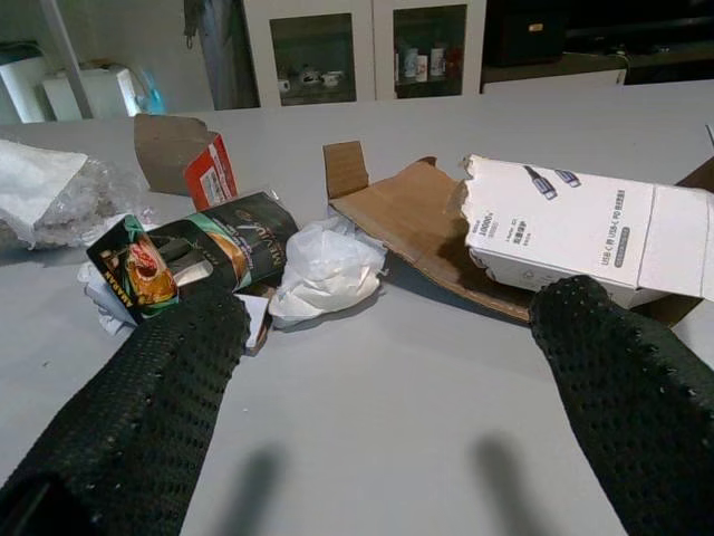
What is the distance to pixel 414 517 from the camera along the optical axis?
13.4cm

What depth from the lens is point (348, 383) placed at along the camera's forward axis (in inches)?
7.10

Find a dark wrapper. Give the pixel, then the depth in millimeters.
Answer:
(195, 261), 199 millimeters

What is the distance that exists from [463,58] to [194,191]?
1.265m

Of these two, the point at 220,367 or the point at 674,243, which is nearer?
the point at 220,367

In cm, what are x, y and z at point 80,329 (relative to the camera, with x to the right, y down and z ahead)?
(-13.6, 3.2, 21.9)

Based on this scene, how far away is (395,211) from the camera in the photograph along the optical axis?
264 mm

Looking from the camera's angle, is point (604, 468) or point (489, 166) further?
point (489, 166)

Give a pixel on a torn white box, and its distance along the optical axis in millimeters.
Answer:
[581, 229], 196 millimeters

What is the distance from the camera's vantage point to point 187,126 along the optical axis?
1.066ft

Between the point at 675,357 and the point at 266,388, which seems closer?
the point at 675,357

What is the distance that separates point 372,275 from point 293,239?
0.138ft

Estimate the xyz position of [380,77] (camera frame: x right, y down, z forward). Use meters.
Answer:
(0.065, -0.544, 1.313)

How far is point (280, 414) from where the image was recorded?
169 millimetres

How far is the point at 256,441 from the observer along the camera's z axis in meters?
0.160

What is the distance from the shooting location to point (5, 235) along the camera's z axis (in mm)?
270

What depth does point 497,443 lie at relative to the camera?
0.154 meters

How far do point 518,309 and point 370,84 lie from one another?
48.68 inches

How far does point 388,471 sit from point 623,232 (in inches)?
5.43
